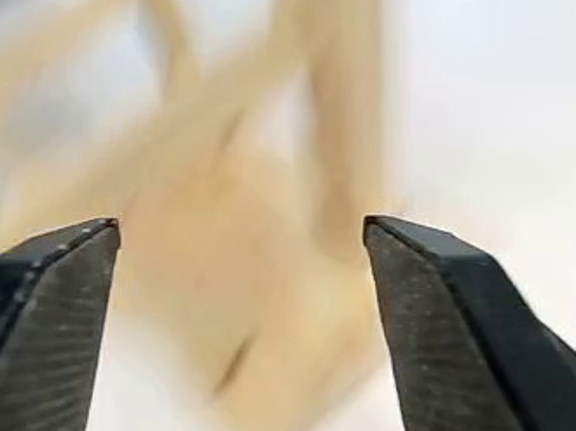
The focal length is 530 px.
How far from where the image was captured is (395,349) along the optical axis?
0.09m

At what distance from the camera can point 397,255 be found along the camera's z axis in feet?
0.29

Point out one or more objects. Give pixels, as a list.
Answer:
- blurred stool (342, 42)

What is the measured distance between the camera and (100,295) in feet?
0.30

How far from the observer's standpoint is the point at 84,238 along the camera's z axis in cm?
8.4

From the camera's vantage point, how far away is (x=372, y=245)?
0.10 metres

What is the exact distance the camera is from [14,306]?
0.06 meters
